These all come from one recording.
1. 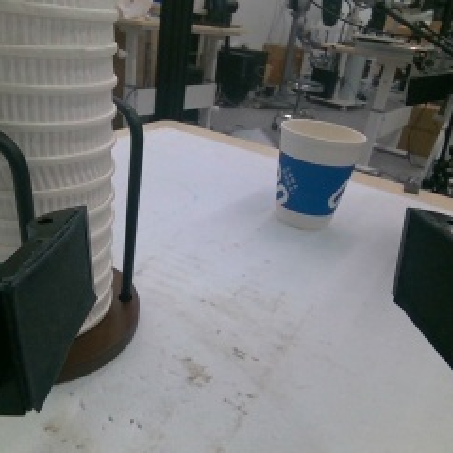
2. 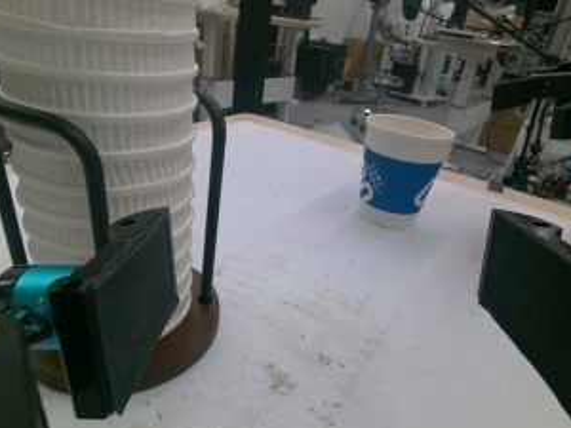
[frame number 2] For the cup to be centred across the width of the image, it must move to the left.
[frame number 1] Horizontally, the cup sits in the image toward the right.
